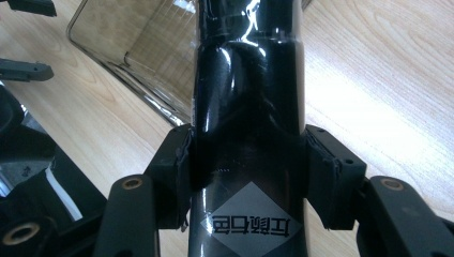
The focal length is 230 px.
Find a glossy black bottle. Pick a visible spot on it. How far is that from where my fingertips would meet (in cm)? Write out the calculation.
Where the fingertips would meet: pixel (245, 141), depth: about 11.2 cm
Glossy black bottle: pixel (247, 177), depth: about 7.6 cm
Forward = object depth - fingertip depth = 7.6 - 11.2 = -3.6 cm
Right of the fingertips: about -0.2 cm
Down from the fingertips: about 0.9 cm
Total distance = sqrt(forward^2 + right^2 + down^2) = sqrt((-3.6)^2 + (-0.2)^2 + 0.9^2) = 3.7 cm
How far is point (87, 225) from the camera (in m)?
0.060
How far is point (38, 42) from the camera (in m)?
0.325
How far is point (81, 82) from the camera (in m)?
0.301
